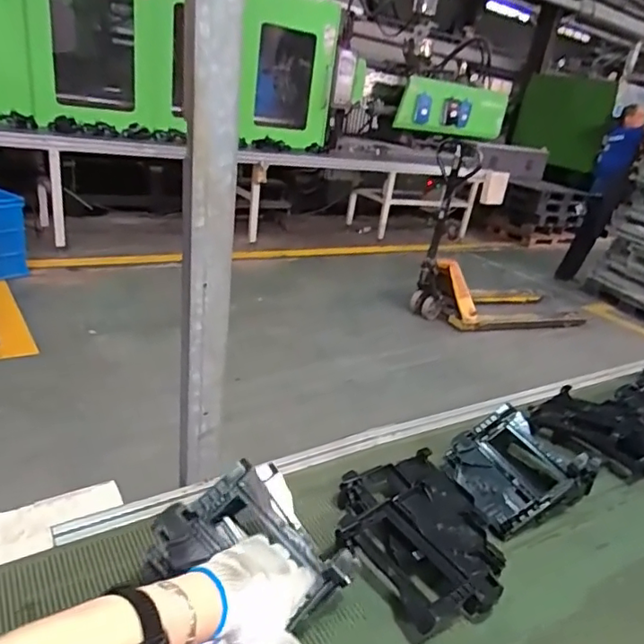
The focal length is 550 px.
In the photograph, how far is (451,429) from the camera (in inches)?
40.89

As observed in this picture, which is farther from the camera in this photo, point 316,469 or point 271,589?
point 316,469

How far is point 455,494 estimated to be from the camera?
791 millimetres

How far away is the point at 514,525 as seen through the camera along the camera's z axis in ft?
2.54

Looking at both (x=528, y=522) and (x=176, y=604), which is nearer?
(x=176, y=604)

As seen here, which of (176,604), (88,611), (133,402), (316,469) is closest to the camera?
(88,611)

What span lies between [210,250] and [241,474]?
0.28 metres

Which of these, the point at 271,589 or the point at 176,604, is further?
the point at 271,589

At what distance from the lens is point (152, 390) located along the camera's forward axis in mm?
2354

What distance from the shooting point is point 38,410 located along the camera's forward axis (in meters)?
2.23

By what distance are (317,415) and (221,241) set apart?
1858 mm

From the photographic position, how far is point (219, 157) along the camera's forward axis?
2.211 ft

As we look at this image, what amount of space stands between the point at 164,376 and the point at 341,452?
5.330 ft

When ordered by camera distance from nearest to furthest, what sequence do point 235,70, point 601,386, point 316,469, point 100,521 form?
1. point 235,70
2. point 100,521
3. point 316,469
4. point 601,386

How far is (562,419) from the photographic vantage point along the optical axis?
1.02 meters

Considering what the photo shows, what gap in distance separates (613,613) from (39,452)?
206.4cm

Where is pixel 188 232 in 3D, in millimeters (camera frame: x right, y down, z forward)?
(-166, -108, 706)

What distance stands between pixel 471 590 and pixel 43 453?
6.457 ft

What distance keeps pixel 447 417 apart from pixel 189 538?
2.067 ft

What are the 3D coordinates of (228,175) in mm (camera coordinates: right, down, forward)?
(-112, -172, 679)

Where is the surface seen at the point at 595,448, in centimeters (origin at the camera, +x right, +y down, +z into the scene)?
(50.3, 23.6, 98.8)

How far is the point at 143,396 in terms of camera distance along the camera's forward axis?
2341 mm

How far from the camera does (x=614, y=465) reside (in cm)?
97.7
